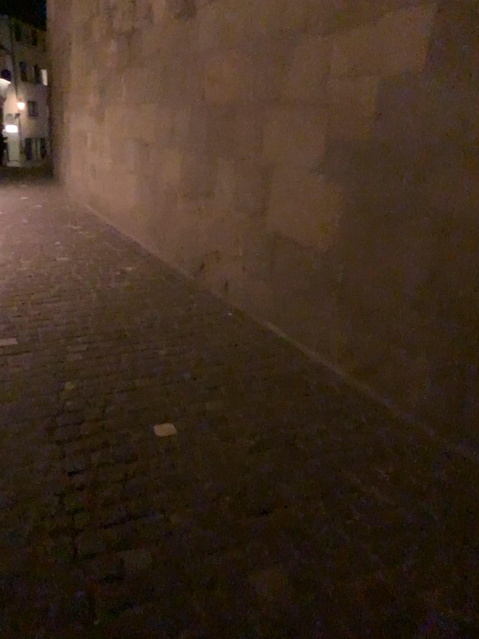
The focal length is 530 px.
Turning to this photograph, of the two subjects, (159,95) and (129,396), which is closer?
(129,396)

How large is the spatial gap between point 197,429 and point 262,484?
44 cm

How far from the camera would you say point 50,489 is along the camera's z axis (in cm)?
193

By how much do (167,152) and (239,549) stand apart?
3.86 meters

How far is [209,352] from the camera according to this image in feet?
10.0

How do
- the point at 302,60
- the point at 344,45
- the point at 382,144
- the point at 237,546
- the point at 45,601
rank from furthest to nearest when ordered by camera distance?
the point at 302,60
the point at 344,45
the point at 382,144
the point at 237,546
the point at 45,601

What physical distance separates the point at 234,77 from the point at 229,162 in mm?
570

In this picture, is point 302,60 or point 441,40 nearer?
point 441,40

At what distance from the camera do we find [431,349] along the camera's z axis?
2.36 meters

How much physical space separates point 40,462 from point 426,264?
182 centimetres

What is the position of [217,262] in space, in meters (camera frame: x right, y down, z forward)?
(-0.17, -0.39, 4.10)

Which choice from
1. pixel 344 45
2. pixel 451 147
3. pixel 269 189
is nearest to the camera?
pixel 451 147

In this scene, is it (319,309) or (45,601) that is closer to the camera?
(45,601)

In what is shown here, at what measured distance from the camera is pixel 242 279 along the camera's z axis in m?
3.79

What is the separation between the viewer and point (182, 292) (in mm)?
4062

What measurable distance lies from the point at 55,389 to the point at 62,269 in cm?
209

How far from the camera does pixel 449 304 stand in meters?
2.26

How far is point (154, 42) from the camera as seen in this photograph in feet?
16.3

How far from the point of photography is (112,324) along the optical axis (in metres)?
3.41

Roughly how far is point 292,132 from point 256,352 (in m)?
1.30

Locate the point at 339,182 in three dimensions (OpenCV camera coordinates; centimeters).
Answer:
(53, -68, 279)

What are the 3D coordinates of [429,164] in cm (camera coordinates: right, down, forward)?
(82, -64, 229)

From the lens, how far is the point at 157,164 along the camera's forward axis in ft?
16.4
